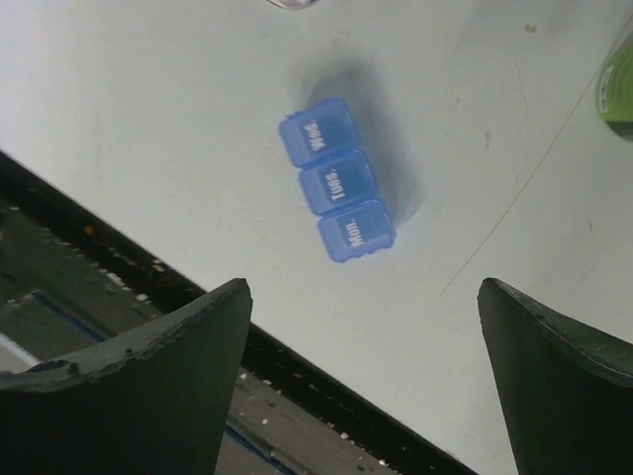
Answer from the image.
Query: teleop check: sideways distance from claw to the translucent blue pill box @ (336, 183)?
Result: Left by 0.6 in.
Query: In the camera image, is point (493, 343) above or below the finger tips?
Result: Below.
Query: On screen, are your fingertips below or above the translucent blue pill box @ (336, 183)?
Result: Below.
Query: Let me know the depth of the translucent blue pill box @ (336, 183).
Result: 9.1 in.
